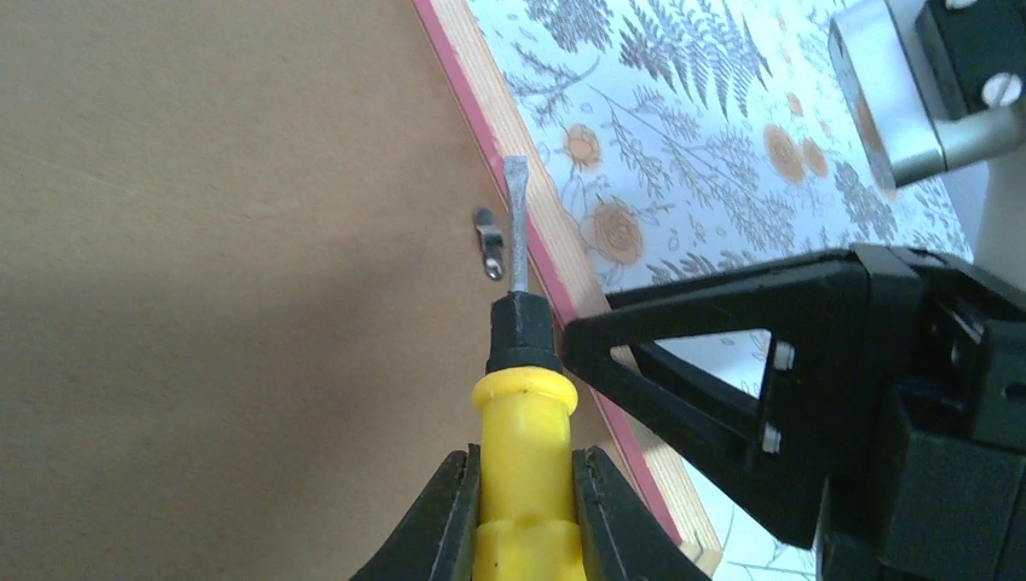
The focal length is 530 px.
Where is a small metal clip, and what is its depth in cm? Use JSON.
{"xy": [489, 233], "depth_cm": 16.1}
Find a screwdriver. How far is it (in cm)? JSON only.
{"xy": [525, 396], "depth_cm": 8.9}
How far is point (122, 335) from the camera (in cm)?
11.0
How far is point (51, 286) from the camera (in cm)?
10.6
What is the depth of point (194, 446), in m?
0.113
